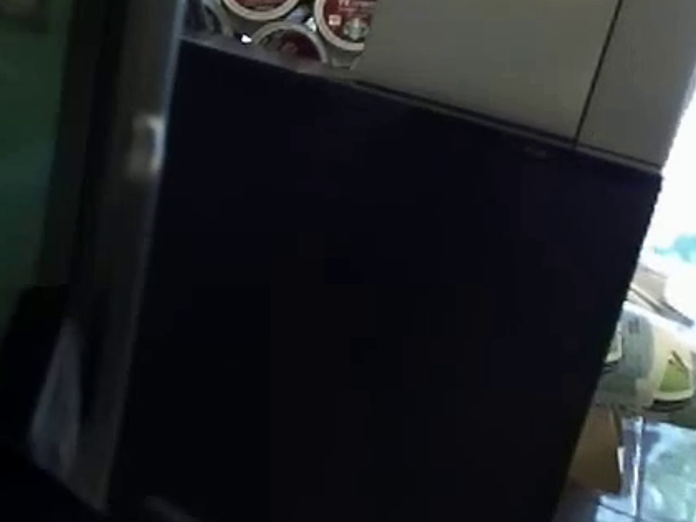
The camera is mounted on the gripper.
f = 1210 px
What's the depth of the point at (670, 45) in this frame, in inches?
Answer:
18.7 inches
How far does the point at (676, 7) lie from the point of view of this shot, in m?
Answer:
0.474 meters
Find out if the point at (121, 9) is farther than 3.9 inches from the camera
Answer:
yes
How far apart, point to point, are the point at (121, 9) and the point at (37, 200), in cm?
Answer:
4.9 centimeters
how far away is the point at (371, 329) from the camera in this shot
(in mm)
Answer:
429 millimeters
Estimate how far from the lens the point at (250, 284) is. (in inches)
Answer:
17.1 inches
